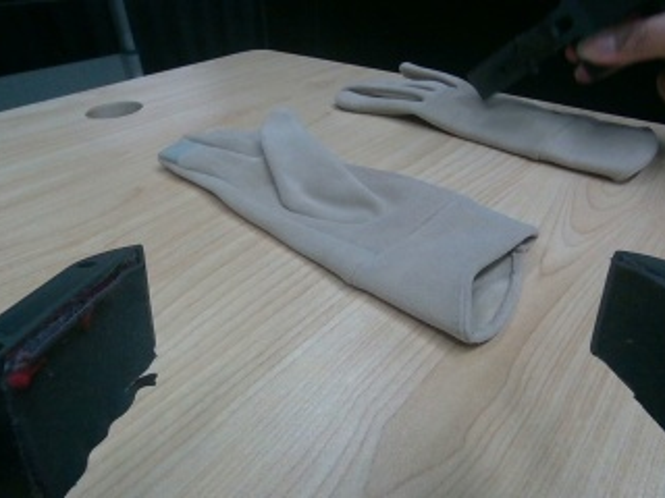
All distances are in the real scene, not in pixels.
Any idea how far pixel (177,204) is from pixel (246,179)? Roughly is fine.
Straight line: 5 centimetres.

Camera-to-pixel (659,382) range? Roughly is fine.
8 centimetres.

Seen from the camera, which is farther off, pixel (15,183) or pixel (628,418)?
Probably pixel (15,183).

